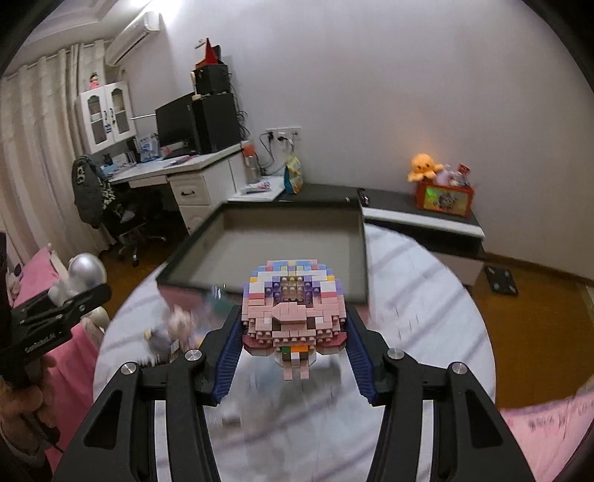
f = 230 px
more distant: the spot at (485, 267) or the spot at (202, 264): the spot at (485, 267)
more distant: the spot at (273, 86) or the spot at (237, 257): the spot at (273, 86)
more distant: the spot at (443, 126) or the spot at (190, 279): the spot at (443, 126)
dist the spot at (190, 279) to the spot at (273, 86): 135.4 cm
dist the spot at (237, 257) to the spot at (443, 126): 129.7 cm
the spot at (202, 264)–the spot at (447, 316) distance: 38.8 cm
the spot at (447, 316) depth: 23.8 cm
